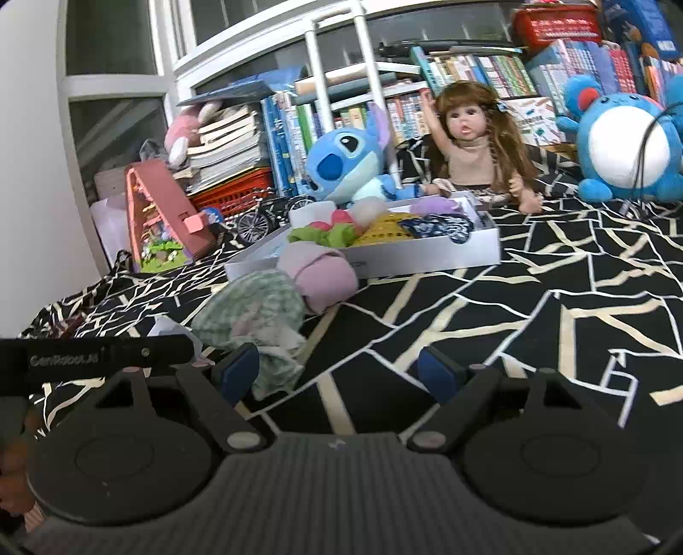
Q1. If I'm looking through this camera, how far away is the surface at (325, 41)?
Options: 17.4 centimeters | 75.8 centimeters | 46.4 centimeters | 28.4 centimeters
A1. 75.8 centimeters

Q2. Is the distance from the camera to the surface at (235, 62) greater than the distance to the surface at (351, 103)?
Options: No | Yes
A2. Yes

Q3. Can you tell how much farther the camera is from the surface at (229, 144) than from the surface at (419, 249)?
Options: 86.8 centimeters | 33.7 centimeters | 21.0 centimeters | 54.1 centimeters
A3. 33.7 centimeters

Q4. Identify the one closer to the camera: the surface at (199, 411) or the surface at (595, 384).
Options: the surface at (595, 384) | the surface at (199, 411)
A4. the surface at (199, 411)

